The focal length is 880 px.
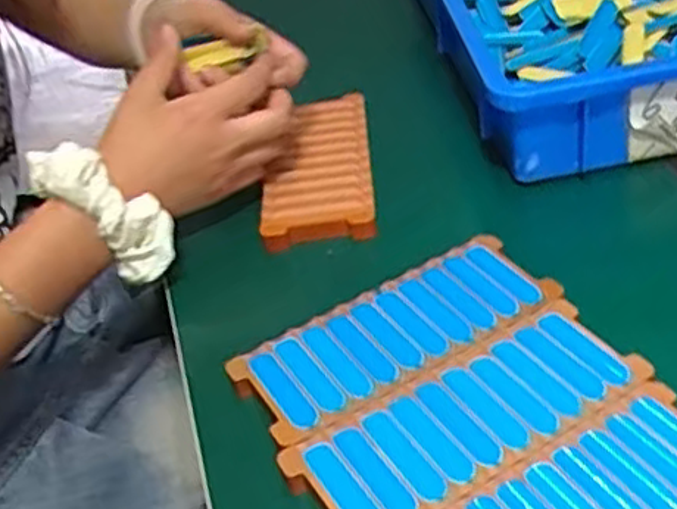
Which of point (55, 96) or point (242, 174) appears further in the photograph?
point (55, 96)

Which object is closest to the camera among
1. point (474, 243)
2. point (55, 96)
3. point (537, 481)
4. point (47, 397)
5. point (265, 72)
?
point (537, 481)

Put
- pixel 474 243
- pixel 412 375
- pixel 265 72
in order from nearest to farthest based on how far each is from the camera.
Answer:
pixel 412 375 → pixel 474 243 → pixel 265 72

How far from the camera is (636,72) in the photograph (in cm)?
53.2

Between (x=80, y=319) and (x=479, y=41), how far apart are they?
0.375 metres

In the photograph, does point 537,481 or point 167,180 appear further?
point 167,180

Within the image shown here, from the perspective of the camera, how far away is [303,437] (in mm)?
425

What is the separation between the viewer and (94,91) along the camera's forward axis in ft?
5.973

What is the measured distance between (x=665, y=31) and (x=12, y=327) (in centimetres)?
46.8

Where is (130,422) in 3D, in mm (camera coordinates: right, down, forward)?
(-151, 123, 657)

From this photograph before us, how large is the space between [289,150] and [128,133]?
10.2 centimetres

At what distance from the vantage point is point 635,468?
0.382 m

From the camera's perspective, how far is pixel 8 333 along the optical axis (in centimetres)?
52.2

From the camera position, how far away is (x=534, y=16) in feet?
2.172

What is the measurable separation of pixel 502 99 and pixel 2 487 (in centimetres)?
42.6

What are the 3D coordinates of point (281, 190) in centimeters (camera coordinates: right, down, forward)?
(-3.7, -4.3, 59.4)

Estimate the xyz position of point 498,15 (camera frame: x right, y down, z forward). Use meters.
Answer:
(0.125, -0.187, 0.682)

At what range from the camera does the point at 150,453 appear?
26.09 inches

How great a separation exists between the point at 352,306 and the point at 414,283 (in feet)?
0.127

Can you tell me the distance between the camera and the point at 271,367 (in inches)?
18.48

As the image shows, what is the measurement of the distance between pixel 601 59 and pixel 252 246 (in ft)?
1.004

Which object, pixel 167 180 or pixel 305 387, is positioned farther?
pixel 167 180

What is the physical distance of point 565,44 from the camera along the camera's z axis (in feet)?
2.065
